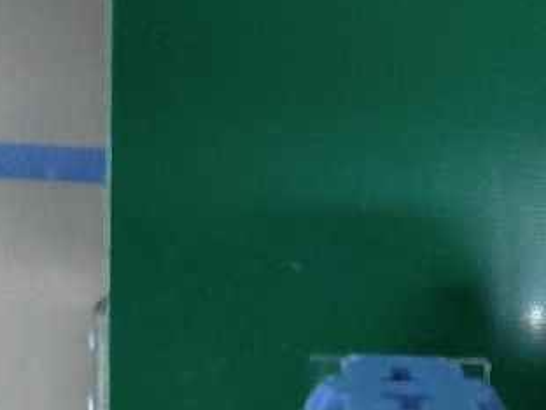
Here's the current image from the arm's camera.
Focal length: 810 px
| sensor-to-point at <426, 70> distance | 154 mm. |
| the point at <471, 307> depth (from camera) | 160 mm. |
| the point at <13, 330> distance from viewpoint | 243 mm. |
